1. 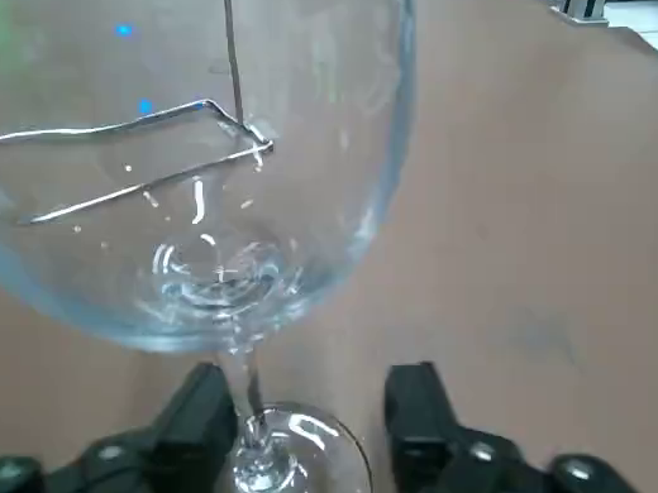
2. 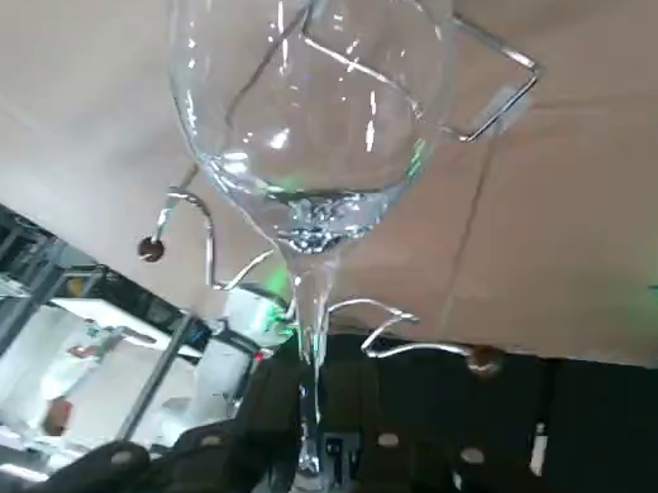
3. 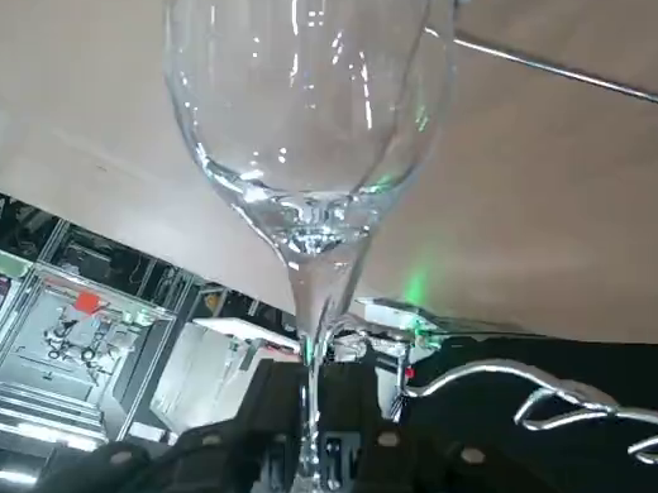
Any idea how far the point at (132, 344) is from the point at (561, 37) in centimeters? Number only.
565.3
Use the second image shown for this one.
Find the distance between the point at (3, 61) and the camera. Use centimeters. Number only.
73.1
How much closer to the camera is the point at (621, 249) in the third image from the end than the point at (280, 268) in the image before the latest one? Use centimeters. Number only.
78.9
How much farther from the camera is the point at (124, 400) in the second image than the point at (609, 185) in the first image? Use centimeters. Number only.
311.3
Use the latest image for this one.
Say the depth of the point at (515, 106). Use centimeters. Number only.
39.6
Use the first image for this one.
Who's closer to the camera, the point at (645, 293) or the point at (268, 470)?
point at (268, 470)
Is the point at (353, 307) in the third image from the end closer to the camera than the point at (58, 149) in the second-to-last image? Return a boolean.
True
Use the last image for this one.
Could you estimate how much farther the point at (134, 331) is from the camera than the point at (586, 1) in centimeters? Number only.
507.4
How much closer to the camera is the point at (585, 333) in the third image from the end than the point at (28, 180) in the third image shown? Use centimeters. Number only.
95.9
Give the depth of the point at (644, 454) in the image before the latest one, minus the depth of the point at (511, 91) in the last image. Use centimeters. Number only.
75.8
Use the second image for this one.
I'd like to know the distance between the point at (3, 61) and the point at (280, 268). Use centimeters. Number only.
59.4
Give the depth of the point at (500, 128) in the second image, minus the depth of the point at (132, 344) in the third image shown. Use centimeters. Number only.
-489.7
